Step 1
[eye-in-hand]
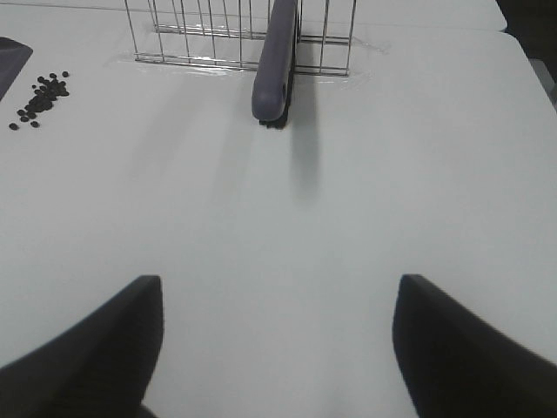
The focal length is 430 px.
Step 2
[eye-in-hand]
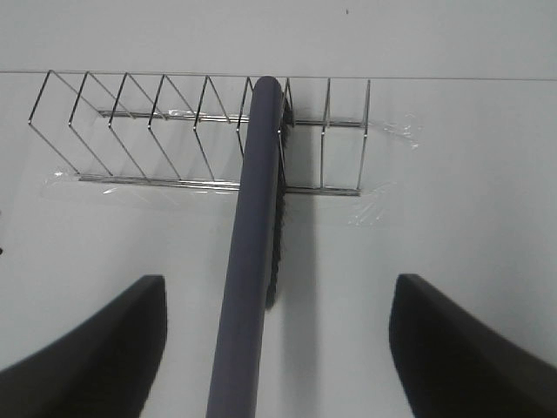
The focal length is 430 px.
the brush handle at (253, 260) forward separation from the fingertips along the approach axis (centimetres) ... 16.7
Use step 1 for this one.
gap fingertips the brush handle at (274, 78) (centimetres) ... 28.0
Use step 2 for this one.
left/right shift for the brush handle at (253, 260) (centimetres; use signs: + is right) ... -1.5
